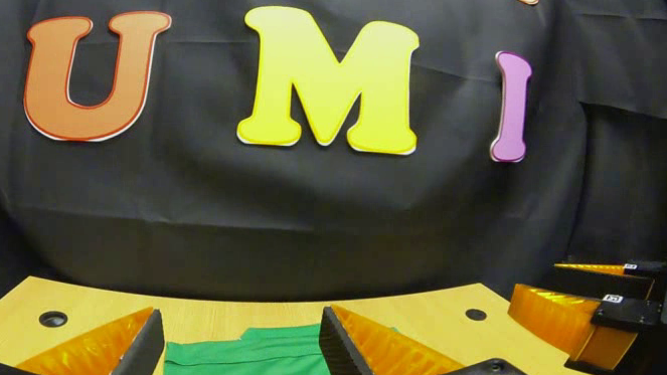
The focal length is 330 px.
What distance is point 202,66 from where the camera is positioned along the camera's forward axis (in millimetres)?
499

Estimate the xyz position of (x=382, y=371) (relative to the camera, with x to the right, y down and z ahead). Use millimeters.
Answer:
(21, 70, 92)

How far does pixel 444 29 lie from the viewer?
1.838 feet

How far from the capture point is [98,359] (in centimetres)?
7.1

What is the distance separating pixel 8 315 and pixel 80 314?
140 millimetres

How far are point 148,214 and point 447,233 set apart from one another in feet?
1.957

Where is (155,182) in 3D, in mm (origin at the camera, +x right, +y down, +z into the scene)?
(-301, -9, 486)

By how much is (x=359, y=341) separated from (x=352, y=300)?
0.581 m

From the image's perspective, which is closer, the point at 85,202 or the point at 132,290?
the point at 85,202

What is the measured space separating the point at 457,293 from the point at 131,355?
0.741 m

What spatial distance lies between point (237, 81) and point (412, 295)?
1.998ft

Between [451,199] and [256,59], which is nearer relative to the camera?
[256,59]

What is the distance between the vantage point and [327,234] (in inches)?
22.95

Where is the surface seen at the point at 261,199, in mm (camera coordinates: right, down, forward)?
(-123, 24, 537)

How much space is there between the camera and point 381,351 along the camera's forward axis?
0.350 ft

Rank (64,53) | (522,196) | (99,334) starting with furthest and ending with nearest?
(522,196), (64,53), (99,334)

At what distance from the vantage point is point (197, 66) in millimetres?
496

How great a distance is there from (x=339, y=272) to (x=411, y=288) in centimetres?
20.1

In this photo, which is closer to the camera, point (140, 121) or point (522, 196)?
point (140, 121)

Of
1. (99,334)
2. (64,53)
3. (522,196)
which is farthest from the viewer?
(522,196)

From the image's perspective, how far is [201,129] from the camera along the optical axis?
19.84 inches

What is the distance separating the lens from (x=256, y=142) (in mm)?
528

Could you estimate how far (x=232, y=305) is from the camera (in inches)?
21.10
